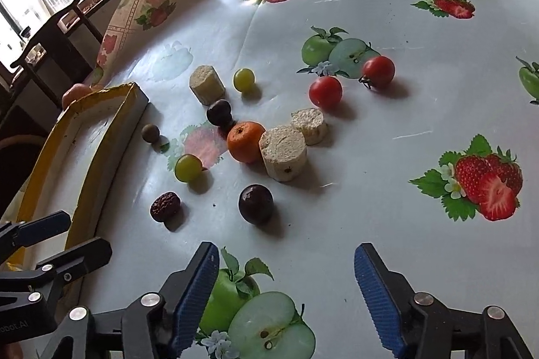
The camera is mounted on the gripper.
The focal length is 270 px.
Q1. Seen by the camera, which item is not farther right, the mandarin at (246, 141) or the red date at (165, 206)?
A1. The red date

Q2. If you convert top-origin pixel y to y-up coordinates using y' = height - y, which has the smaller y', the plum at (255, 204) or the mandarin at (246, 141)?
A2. The plum

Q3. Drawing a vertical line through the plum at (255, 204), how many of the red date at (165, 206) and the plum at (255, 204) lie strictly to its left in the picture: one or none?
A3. One

